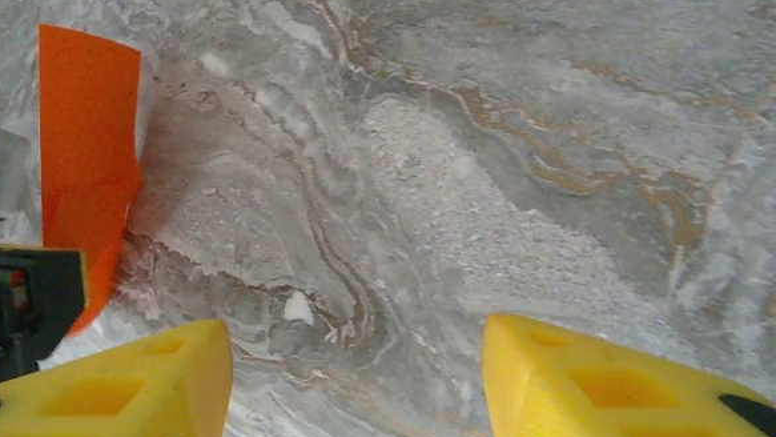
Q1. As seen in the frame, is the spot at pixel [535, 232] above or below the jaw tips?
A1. The spot at pixel [535, 232] appears above the jaw tips in the frame.

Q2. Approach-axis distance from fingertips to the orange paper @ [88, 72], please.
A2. 10 inches forward.

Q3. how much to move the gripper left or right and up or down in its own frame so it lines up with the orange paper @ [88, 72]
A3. It's 7 inches left and 1 inch down in the gripper's frame.

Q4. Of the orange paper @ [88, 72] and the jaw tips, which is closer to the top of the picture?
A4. The orange paper @ [88, 72] is closer to the top edge than the jaw tips.

